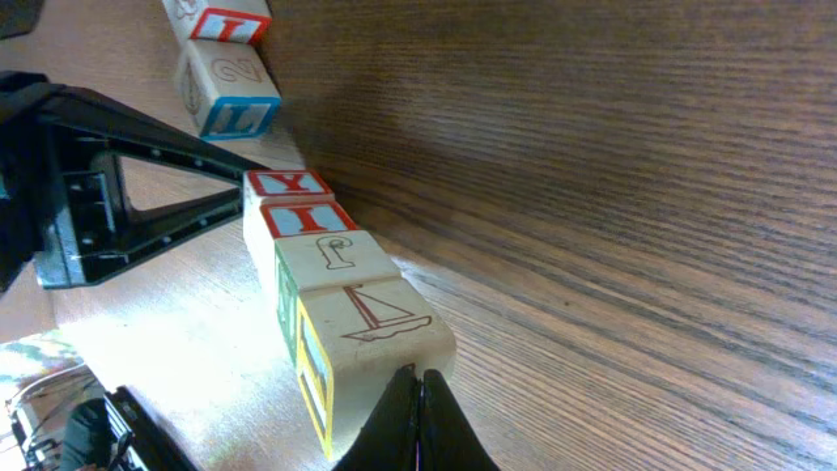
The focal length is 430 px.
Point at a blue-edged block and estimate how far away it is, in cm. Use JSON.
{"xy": [230, 123], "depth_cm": 19.0}
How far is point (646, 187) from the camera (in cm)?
10.8
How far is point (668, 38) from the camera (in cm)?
9.8
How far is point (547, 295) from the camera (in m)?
0.132
